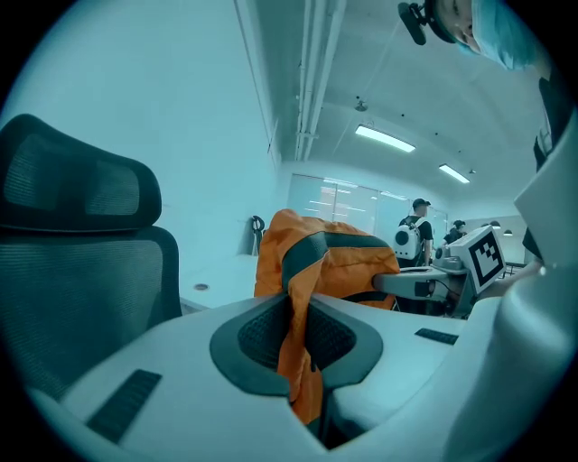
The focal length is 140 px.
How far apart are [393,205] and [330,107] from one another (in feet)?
9.38

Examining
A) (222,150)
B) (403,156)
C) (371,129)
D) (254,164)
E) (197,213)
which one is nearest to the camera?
(197,213)

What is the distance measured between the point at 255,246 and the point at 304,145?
2268 millimetres

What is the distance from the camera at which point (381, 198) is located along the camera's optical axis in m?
3.16

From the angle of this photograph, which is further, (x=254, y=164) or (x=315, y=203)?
(x=315, y=203)

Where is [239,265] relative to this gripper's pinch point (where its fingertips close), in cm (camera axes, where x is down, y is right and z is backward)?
(20.3, -36.1, -78.6)

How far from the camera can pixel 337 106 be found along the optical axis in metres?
2.08

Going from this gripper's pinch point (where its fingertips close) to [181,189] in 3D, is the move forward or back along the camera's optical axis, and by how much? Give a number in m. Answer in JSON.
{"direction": "forward", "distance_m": 0.350}

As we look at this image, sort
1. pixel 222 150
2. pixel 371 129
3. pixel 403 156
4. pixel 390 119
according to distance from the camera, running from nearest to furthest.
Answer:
pixel 222 150 < pixel 371 129 < pixel 390 119 < pixel 403 156

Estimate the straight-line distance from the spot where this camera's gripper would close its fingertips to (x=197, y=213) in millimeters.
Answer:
681

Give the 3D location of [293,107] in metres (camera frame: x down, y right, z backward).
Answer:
(-2.434, 0.047, -2.203)

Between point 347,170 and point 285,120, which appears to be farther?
point 347,170

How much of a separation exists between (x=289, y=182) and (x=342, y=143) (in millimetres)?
1812

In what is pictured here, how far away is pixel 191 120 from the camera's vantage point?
392 millimetres

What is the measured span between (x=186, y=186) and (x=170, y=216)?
147 mm

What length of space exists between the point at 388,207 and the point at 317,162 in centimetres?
222.2

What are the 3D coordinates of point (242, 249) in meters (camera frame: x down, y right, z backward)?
(0.211, -0.491, -1.337)

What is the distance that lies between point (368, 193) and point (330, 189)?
1.06 metres

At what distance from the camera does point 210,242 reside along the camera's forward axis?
0.75 metres

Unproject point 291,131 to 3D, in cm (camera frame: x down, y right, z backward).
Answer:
(-236.2, 1.3, -288.1)

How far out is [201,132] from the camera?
0.48 meters

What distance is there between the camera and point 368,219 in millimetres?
3145

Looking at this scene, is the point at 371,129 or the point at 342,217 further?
the point at 342,217

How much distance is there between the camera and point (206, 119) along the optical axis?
47.0cm

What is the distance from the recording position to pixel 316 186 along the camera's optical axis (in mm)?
3119

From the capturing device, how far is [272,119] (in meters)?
1.53

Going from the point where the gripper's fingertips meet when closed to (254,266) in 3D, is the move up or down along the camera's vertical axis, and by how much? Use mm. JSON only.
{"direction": "down", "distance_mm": 221}
